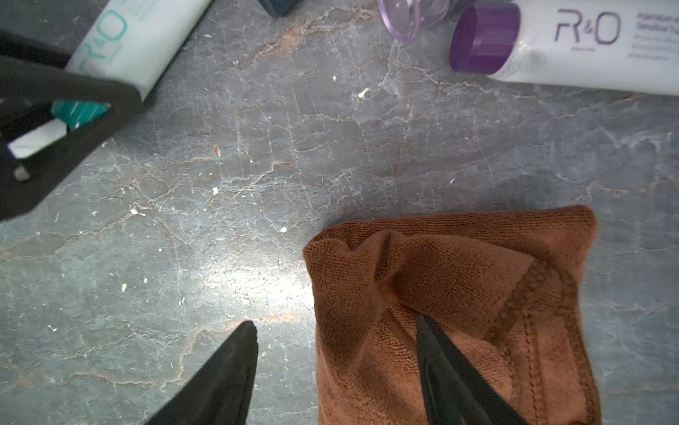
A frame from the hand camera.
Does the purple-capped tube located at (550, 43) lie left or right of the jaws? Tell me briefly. Easy: right.
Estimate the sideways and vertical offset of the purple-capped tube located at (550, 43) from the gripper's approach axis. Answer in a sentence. Shift 0.096 m right and 0.102 m up.
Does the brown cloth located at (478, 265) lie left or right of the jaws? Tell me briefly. Easy: right.
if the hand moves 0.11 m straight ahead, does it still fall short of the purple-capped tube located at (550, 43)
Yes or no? No
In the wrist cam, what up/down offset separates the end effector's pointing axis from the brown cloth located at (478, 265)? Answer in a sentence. Go 0.017 m up.
